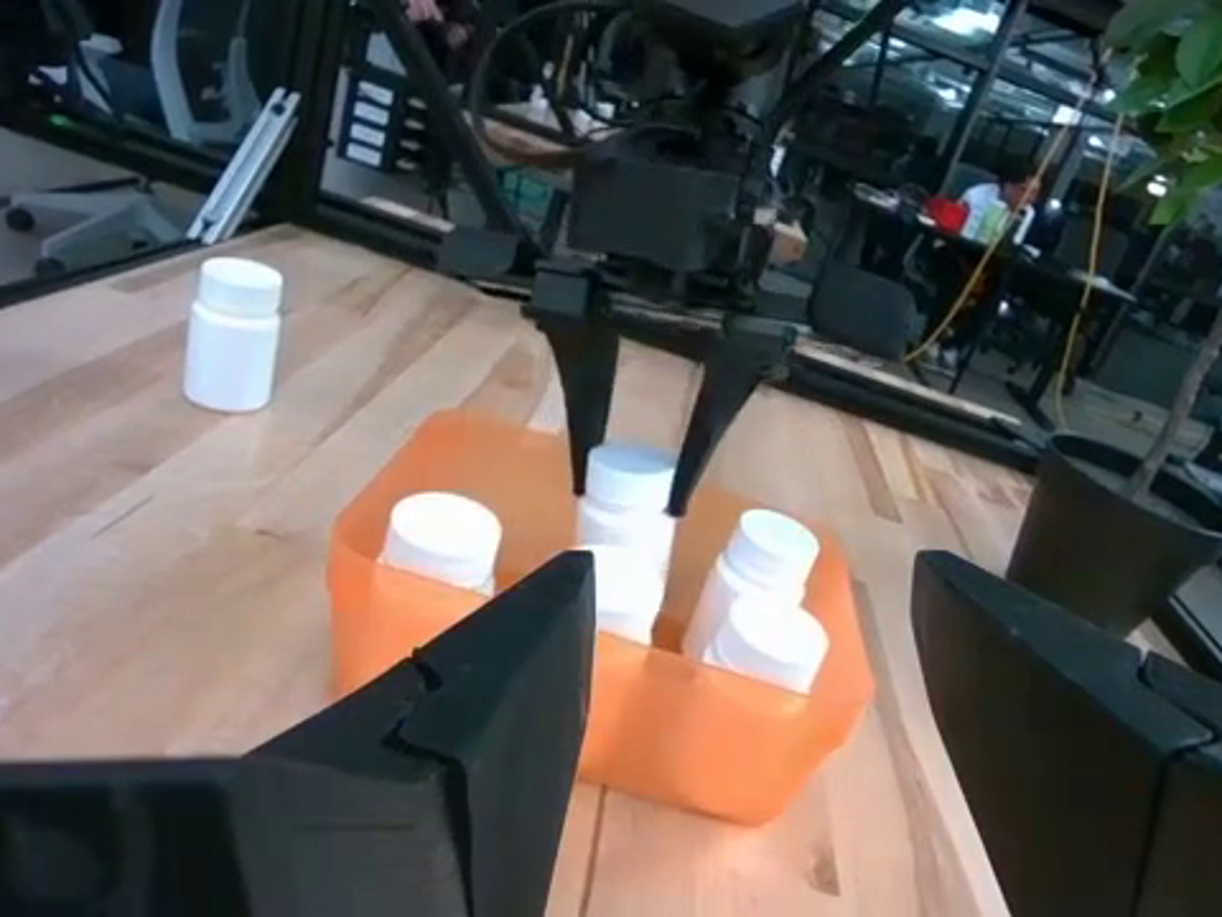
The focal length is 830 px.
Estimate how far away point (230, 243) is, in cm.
62.8
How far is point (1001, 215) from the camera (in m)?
4.130
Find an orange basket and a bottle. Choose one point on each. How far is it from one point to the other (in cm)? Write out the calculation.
Orange basket: pixel (709, 739), depth: about 27.6 cm
Bottle: pixel (232, 332), depth: about 40.1 cm
Gap in the image plane: about 27.7 cm
Depth gap = 40.1 - 27.6 = 12.5 cm
Distance = sqrt(gap in the image plane^2 + depth gap^2) = sqrt(27.7^2 + 12.5^2) = 30.4 cm
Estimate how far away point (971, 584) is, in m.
0.092
